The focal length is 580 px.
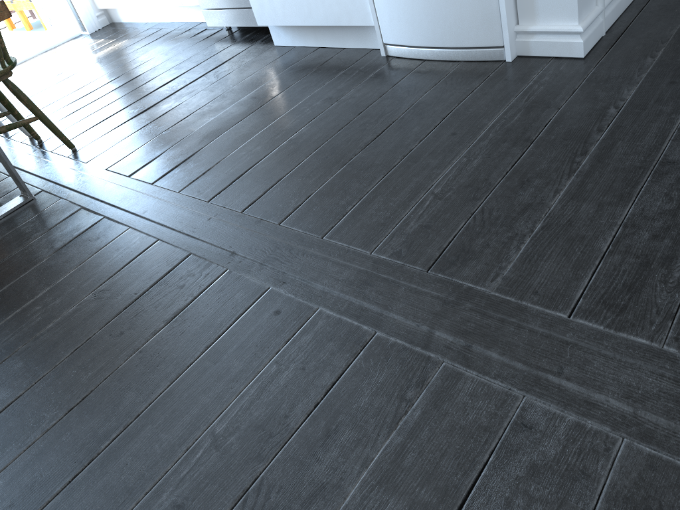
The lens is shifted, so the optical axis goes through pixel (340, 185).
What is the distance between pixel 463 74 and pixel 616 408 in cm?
150

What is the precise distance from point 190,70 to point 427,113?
1.65 m

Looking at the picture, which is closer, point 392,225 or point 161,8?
point 392,225

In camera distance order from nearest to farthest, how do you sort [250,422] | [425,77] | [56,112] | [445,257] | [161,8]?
[250,422]
[445,257]
[425,77]
[56,112]
[161,8]

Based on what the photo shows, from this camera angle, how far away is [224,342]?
139 cm

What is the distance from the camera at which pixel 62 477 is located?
1.19 m

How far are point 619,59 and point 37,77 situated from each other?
11.9 feet

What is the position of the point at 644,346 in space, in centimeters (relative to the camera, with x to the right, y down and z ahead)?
(57, 30, 109)

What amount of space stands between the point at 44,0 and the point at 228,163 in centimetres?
1383

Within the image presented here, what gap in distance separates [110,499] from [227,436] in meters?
0.24

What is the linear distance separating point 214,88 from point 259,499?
2154 millimetres

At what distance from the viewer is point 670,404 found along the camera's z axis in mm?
982

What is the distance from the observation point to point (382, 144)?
198cm

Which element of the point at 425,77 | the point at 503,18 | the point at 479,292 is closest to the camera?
the point at 479,292

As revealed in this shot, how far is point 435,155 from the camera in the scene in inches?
72.0

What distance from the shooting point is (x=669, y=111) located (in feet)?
5.56

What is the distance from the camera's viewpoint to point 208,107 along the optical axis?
2.68 meters

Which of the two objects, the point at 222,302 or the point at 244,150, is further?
the point at 244,150

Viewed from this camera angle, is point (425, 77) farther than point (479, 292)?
Yes

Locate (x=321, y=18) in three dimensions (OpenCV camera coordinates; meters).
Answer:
(-0.09, -0.78, 2.75)

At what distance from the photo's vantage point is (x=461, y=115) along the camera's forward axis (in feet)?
6.54

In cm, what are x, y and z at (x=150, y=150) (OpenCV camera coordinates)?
(-79, -15, 245)

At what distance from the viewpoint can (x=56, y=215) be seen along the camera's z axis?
2.18 m
